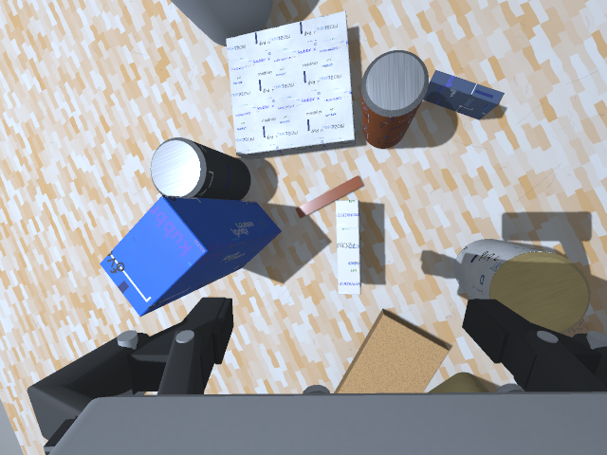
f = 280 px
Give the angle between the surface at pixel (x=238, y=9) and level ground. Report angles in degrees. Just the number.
88
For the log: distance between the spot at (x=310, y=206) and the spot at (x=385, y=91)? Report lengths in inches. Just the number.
7.1
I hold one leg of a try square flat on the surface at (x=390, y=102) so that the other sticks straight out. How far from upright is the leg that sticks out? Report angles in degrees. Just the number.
0
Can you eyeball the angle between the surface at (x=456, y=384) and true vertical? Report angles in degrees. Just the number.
0
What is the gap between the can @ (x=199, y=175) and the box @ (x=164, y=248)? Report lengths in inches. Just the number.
0.6
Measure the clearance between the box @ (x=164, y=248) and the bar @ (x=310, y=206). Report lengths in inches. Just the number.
1.3
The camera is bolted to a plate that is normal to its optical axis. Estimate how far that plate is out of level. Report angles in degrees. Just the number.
13
